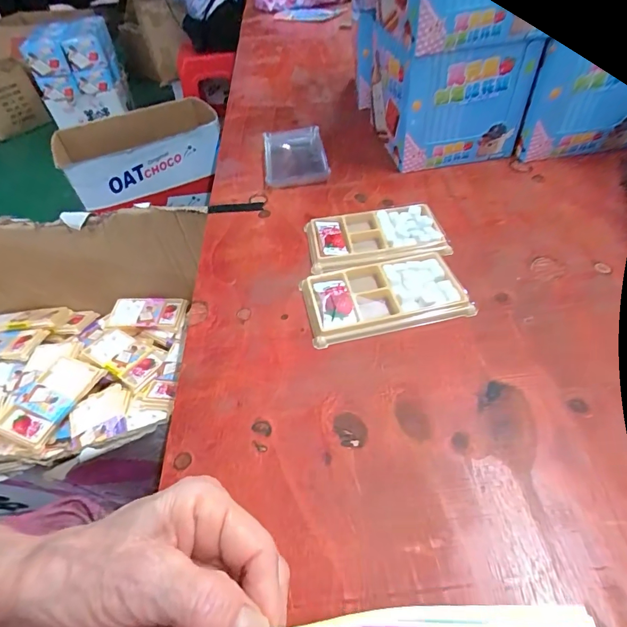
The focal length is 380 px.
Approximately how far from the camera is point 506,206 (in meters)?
0.431

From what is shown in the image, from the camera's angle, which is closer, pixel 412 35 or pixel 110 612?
pixel 110 612

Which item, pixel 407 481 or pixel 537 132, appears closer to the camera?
pixel 407 481

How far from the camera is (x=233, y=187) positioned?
1.720 ft

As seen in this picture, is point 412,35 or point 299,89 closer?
point 412,35

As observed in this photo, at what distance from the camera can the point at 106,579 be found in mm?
142

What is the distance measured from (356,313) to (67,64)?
257.0cm

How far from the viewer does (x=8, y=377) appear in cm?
63.4

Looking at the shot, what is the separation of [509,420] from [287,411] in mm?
153

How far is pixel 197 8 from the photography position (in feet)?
6.033

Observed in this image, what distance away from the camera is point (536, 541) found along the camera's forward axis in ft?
0.685

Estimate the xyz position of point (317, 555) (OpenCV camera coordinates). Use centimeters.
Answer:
(0.2, 13.6, 21.4)

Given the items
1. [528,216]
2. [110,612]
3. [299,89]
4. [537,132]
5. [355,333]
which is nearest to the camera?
[110,612]

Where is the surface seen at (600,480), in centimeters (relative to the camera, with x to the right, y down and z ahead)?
(17.0, 9.9, 22.7)

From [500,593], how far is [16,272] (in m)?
0.873

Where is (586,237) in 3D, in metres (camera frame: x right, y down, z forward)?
(0.268, -0.075, 0.376)

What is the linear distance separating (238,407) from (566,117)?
0.479 metres

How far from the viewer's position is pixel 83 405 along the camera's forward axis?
0.564 m

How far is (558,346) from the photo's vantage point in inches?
11.77

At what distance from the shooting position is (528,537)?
210mm

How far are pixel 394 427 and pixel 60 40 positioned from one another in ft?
8.702

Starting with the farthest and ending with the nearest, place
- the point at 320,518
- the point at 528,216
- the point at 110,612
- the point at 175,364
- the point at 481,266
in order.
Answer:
the point at 175,364 → the point at 528,216 → the point at 481,266 → the point at 320,518 → the point at 110,612

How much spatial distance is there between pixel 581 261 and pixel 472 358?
0.166 meters
